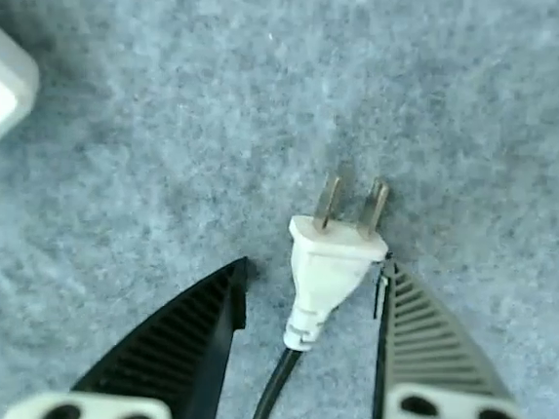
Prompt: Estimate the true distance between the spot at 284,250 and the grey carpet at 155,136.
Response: My estimate is 46 mm.

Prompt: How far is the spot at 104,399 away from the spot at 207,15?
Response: 75 mm or so.

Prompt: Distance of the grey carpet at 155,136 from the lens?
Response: Looks like 100 mm.

